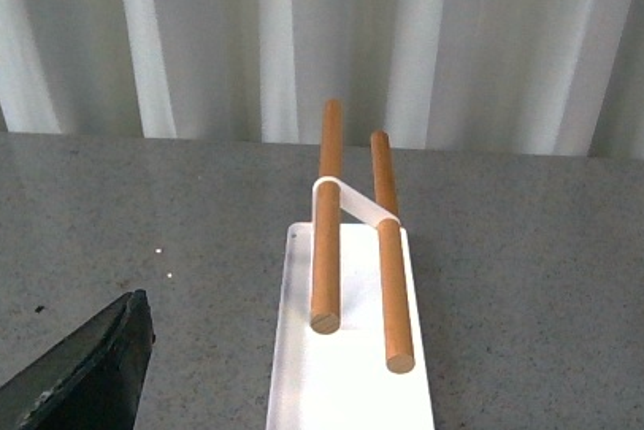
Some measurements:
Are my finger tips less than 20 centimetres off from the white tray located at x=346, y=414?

no

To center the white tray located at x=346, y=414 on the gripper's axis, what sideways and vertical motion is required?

left: 0.6 centimetres, down: 26.3 centimetres

